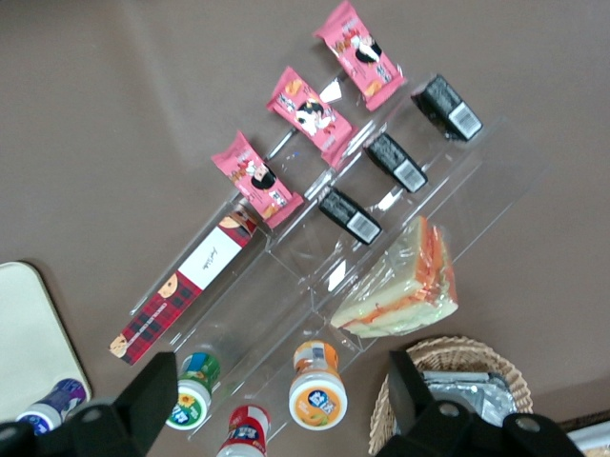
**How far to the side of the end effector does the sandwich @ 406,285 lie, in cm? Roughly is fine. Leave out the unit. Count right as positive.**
9

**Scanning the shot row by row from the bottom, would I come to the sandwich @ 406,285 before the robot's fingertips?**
no

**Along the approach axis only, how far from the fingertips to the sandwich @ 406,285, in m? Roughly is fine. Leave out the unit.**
0.15

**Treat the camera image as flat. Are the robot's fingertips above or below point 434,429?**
above

